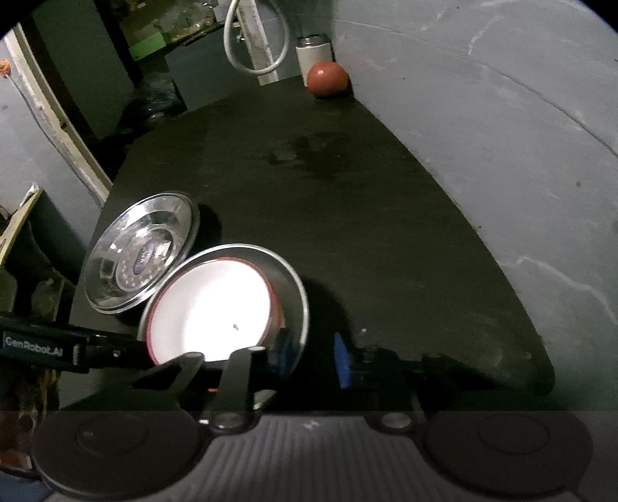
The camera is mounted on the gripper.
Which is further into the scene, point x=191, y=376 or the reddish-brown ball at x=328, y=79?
The reddish-brown ball at x=328, y=79 is farther.

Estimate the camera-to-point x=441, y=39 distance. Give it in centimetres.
I'd estimate 16.9 cm.

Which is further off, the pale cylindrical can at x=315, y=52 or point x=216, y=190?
The pale cylindrical can at x=315, y=52 is deeper.

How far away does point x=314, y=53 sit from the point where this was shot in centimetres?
That's 43.6 cm.

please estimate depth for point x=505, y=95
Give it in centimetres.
Its depth is about 13.9 cm.

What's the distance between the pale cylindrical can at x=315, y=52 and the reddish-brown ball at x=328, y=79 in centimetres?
9.0 cm

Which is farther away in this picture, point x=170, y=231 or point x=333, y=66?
Point x=333, y=66 is deeper.

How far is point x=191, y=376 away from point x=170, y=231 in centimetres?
I'd say 27.6 cm.

